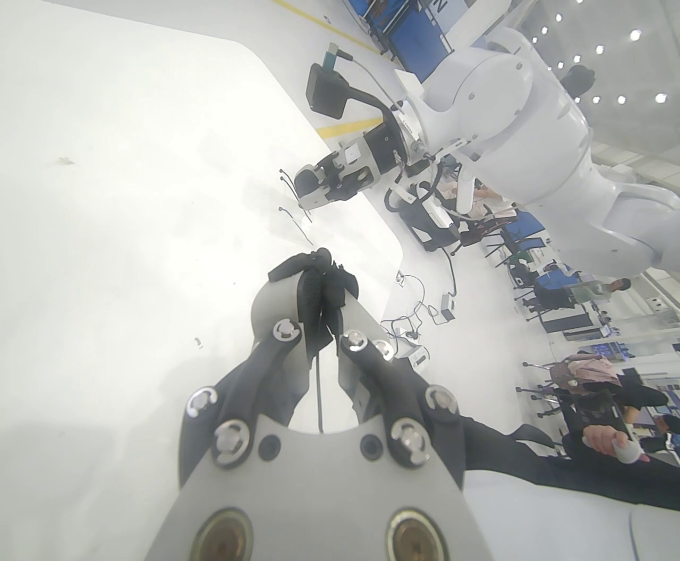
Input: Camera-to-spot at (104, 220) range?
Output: 229 millimeters.
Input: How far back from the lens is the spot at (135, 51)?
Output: 321 millimeters.
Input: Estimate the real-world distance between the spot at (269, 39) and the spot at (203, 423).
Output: 2979 millimeters.
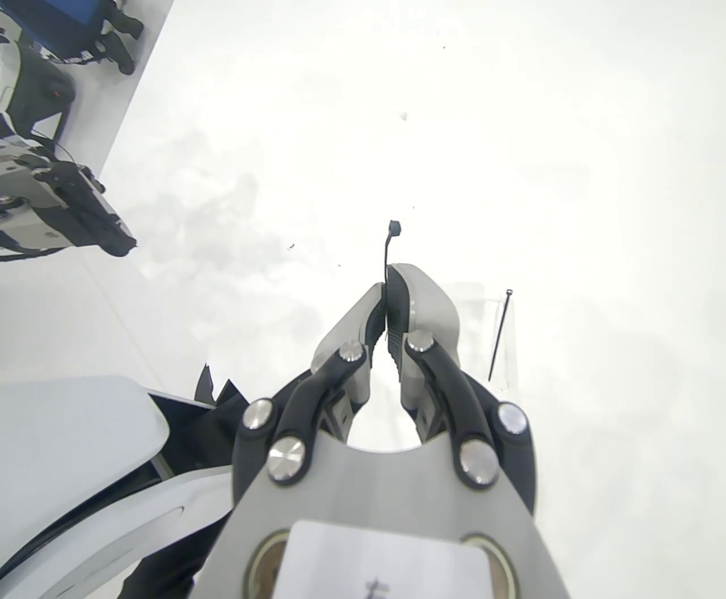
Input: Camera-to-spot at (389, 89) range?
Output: 293 millimeters.
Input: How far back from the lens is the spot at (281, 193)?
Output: 341 millimeters.
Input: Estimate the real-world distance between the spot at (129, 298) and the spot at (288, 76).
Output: 2036 millimeters.
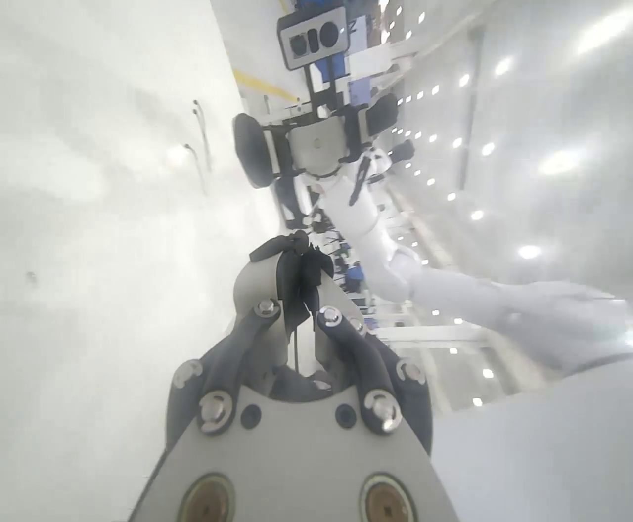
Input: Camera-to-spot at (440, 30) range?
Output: 4891 millimeters.
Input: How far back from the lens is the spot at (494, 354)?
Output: 4778 millimeters.
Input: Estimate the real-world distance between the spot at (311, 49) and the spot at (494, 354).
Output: 6545 millimeters.
